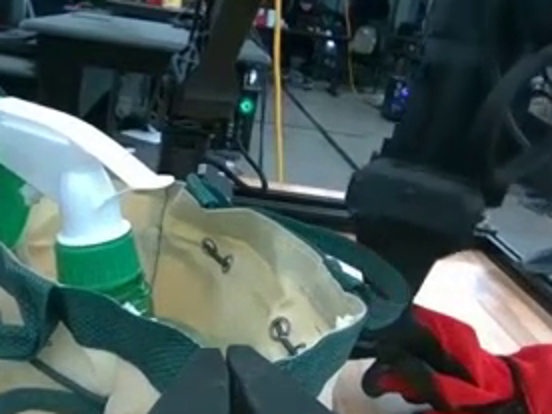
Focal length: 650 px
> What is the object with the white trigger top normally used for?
It is normally used for spraying liquid, such as a cleaner, onto things.
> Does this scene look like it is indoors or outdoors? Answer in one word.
Indoors
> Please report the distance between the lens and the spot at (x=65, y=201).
It's 0.220 m away.
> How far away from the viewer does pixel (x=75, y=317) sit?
Approximately 0.190 m.
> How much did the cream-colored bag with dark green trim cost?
I can't tell the bag's price from the photo.
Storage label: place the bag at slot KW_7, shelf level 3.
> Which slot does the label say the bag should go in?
The label says the bag should go in slot KW_7.
